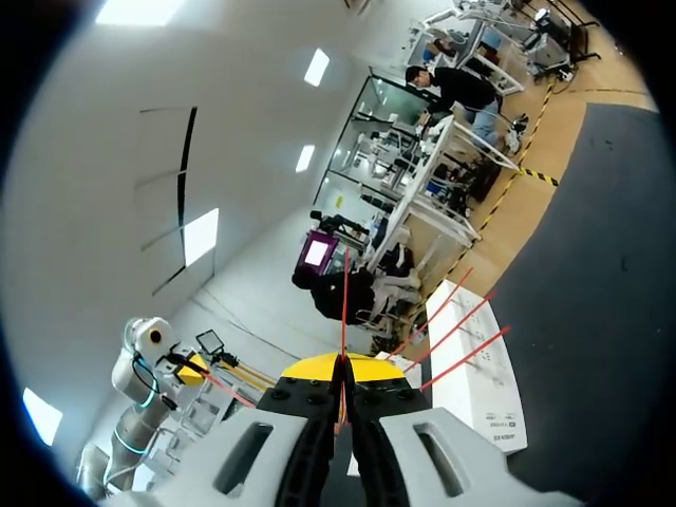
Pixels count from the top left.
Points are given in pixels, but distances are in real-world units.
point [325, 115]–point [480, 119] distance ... 3.4m
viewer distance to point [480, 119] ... 1.4m
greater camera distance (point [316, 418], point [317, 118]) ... Point [317, 118]
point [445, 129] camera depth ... 1.3m
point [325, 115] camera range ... 3.9m
